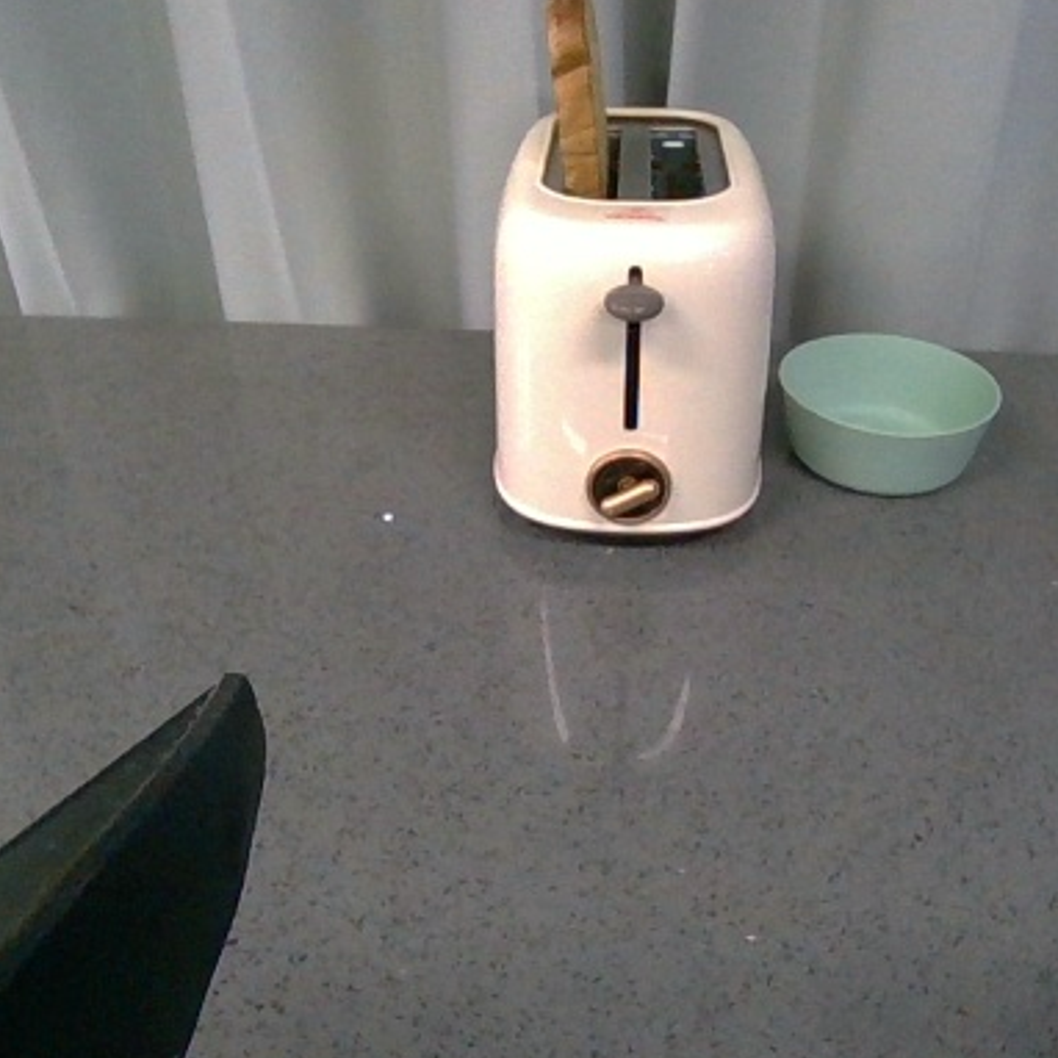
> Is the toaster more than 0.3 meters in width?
no
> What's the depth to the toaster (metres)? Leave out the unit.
0.45
